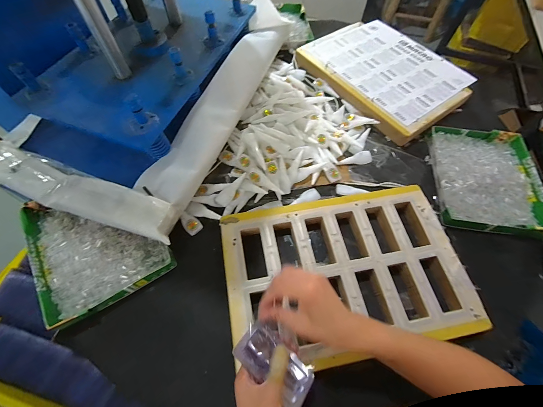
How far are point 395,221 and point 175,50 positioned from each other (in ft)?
1.711

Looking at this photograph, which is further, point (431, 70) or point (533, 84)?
point (533, 84)

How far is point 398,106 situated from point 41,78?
2.555 feet

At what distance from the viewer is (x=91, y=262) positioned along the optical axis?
44.3cm

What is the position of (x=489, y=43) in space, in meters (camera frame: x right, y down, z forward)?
(1.674, -1.230, 1.922)

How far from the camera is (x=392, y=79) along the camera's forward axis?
0.685 metres

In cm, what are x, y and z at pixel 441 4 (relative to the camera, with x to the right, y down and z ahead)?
(137.3, -160.6, 202.2)

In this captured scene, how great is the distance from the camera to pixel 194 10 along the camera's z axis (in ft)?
1.950

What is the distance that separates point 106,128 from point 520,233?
805 mm

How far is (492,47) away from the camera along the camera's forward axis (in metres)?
1.880

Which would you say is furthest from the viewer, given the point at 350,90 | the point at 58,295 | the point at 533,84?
the point at 533,84

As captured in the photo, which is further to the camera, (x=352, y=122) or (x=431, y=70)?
(x=431, y=70)

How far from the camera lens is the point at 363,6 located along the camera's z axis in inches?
76.90

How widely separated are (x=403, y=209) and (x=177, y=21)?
65.5cm

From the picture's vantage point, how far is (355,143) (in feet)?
1.920

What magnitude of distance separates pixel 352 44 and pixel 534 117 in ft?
3.510

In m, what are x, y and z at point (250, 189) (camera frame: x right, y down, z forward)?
(-0.045, -0.030, 0.527)

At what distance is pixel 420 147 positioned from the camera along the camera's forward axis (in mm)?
618

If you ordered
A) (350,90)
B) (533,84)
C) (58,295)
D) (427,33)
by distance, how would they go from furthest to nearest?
(427,33) > (533,84) > (350,90) > (58,295)

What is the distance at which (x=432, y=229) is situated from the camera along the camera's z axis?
47.8 cm

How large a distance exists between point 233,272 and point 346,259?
0.202 metres

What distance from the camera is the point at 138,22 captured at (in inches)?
19.42

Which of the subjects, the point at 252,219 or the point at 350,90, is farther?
the point at 350,90
